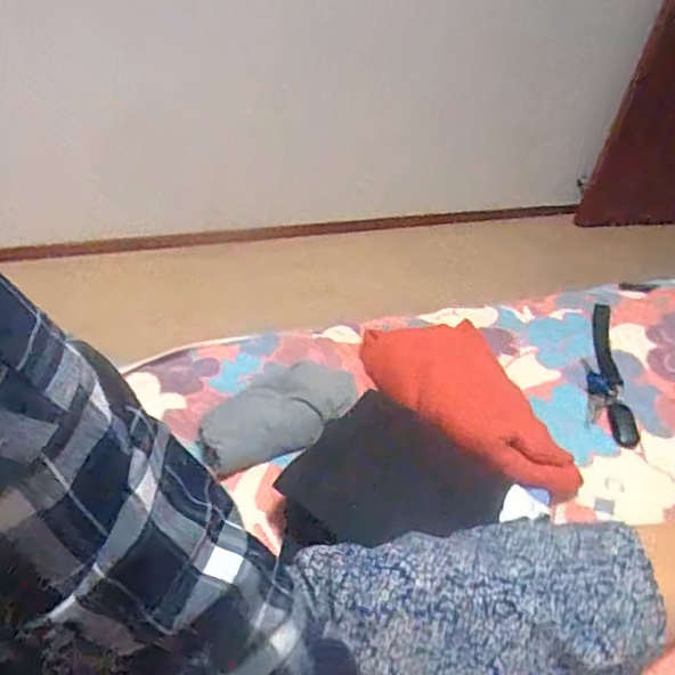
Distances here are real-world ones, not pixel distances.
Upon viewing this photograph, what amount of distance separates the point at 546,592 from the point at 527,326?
0.439 m

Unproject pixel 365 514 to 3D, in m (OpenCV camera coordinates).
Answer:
(0.026, 0.164, 0.584)

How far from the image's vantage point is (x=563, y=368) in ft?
2.654

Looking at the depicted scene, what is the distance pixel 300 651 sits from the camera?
1.103 ft

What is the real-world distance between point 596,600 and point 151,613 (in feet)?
1.233

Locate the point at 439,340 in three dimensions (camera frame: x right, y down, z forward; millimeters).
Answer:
(126, 4, 784)

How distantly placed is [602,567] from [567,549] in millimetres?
32

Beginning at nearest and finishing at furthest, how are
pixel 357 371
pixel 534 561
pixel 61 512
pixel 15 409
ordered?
pixel 15 409
pixel 61 512
pixel 534 561
pixel 357 371

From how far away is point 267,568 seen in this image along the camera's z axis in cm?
33.9

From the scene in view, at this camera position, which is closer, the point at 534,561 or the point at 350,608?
the point at 350,608

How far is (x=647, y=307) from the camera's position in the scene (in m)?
0.919

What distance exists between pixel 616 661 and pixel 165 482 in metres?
0.401

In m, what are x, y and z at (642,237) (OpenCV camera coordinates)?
(1.146, -0.375, 2.380)

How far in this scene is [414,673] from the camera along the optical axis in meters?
0.428

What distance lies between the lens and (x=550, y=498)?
0.654m

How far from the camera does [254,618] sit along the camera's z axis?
1.054ft

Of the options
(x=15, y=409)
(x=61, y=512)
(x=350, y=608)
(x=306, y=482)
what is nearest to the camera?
(x=15, y=409)

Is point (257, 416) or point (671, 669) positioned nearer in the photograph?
point (671, 669)

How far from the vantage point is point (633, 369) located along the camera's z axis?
2.720 ft

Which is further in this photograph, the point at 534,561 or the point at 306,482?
the point at 306,482

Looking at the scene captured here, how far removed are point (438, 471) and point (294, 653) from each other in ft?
0.981

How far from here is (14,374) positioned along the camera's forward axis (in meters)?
0.212

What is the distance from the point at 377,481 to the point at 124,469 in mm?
378
